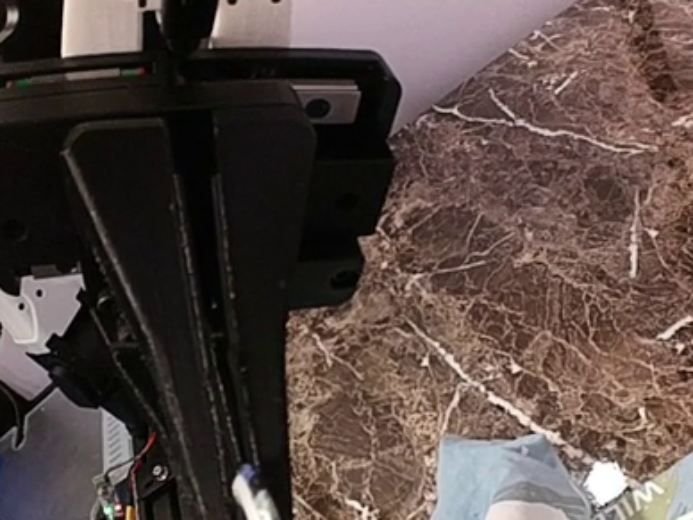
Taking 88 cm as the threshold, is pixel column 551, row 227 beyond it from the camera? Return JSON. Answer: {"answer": false}
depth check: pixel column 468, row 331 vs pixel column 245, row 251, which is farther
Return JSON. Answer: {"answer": "pixel column 468, row 331"}
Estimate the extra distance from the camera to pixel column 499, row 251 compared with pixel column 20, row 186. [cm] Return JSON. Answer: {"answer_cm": 35.9}
